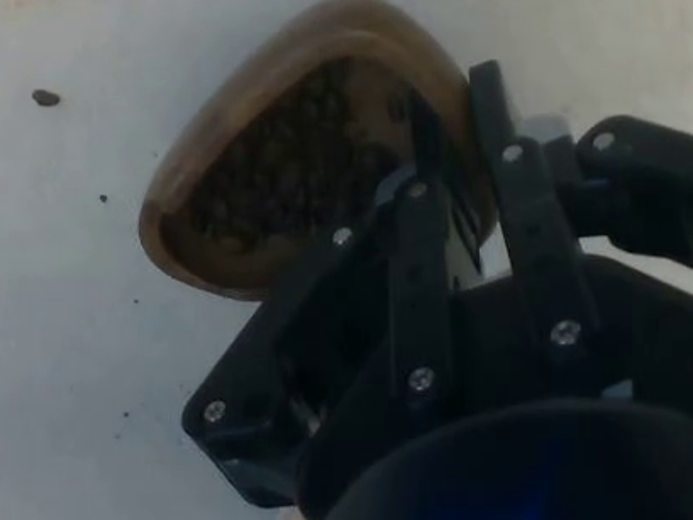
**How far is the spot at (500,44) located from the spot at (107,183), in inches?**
Around 5.8 inches

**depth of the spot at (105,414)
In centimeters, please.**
Around 43.5 centimeters

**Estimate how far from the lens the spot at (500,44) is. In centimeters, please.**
Around 33.1 centimeters

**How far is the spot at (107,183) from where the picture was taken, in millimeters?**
Around 370 millimeters

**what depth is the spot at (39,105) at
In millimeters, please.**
Around 353 millimeters

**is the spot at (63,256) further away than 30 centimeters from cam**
Yes

